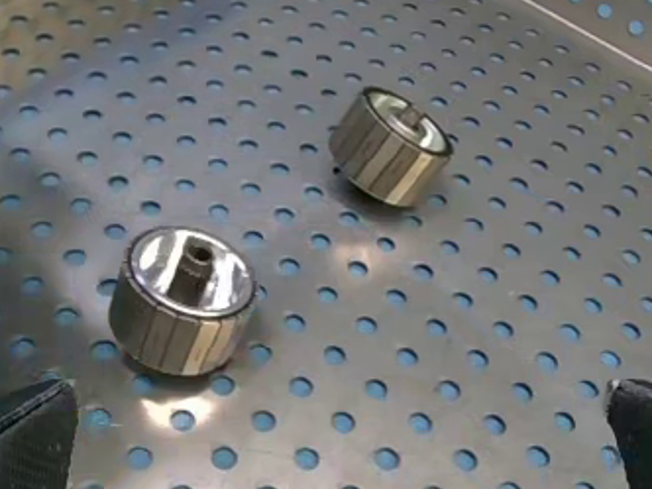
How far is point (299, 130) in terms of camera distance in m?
0.283

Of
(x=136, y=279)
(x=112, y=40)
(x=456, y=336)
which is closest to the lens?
(x=136, y=279)

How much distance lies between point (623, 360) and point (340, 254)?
0.092 m

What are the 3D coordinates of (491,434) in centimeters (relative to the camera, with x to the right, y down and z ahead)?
(4.5, 5.2, 21.2)

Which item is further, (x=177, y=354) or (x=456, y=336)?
(x=456, y=336)

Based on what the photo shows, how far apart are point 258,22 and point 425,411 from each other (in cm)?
18.5

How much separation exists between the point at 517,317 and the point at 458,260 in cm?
2.6

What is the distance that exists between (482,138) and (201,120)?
0.347 ft

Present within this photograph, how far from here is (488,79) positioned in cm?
33.0

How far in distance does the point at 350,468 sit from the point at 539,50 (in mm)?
229

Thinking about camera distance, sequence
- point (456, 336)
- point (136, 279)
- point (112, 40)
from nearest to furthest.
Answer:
point (136, 279) → point (456, 336) → point (112, 40)

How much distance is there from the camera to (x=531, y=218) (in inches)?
10.89

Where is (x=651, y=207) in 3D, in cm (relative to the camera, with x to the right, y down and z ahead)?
(11.8, -1.3, 29.5)

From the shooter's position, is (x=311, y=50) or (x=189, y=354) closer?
(x=189, y=354)

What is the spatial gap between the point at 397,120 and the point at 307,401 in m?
0.096

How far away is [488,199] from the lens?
279 millimetres

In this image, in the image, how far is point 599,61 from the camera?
35.8 cm

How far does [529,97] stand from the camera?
1.074 feet

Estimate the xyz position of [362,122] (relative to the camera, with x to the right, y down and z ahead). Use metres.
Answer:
(0.011, -0.037, 0.247)

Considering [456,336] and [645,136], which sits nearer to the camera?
[456,336]

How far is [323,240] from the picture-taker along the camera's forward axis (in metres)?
0.250

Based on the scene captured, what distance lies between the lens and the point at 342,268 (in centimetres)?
24.3

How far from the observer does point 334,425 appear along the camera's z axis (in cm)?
20.4
